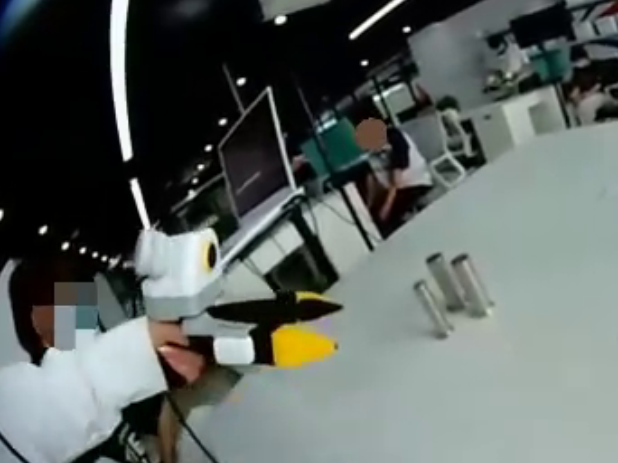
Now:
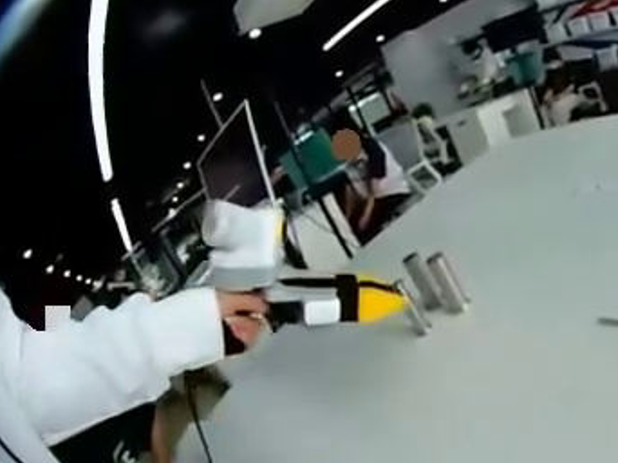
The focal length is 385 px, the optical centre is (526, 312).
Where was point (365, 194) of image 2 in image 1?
[387, 184]
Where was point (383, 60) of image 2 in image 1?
[409, 51]
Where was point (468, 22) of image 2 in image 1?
[496, 16]
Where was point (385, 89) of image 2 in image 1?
[411, 80]
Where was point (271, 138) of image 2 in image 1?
[294, 124]
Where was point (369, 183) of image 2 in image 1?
[391, 173]
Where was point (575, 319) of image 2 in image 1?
[603, 331]
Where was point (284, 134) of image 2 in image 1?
[308, 120]
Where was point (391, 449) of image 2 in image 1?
[407, 457]
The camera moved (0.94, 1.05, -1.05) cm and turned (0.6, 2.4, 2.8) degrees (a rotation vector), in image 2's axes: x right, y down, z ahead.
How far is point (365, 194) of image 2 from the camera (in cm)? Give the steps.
Match in image 1: (387, 184)
Lens distortion: too large to triangulate
Depth by eye ~ 222.8 cm
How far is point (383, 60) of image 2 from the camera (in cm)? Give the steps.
Match in image 1: (409, 51)
Lens distortion: too large to triangulate
Depth by eye ~ 481.1 cm
